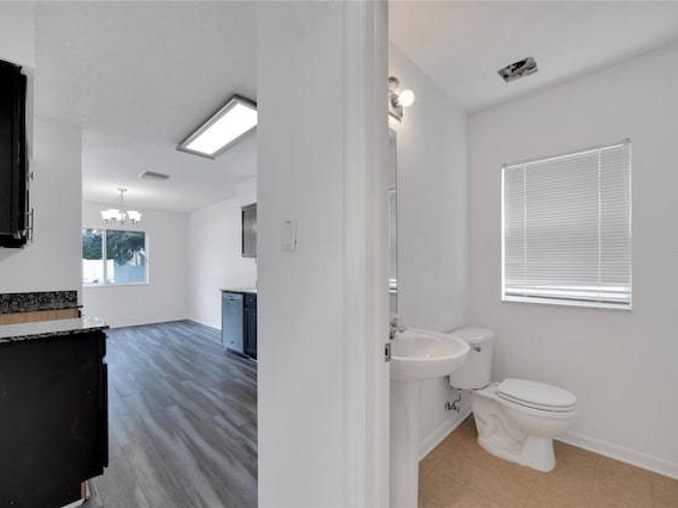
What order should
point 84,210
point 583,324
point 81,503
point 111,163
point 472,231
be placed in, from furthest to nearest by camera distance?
1. point 84,210
2. point 111,163
3. point 472,231
4. point 583,324
5. point 81,503

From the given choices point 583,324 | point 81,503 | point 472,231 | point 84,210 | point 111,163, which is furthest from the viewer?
point 84,210

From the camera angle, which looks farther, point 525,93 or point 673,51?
point 525,93

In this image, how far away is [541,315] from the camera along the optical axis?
2268 mm

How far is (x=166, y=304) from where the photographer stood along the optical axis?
21.4ft

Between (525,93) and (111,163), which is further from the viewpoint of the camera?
(111,163)

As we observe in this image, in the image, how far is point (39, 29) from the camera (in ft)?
5.11

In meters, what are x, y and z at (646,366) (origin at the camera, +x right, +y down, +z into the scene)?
(1.83, 0.67, 1.89)

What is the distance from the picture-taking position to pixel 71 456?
5.29 ft

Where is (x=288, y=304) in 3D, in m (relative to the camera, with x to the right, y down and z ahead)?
(-0.19, 0.19, 1.18)

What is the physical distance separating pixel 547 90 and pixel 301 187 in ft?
7.01

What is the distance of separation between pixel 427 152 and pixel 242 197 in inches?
133

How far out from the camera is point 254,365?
153 inches

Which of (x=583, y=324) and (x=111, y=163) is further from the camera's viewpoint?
(x=111, y=163)

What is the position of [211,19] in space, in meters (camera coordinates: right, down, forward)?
(-0.62, -1.14, 1.53)

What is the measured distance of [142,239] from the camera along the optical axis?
20.9ft

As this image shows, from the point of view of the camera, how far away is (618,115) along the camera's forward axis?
6.49 feet

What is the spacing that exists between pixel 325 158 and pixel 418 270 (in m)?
1.21

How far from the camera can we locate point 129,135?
2.82 meters

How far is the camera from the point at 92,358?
1.67m

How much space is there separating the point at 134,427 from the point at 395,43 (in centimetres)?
319

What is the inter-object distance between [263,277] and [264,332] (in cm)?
23

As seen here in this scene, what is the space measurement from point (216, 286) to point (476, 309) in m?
4.66
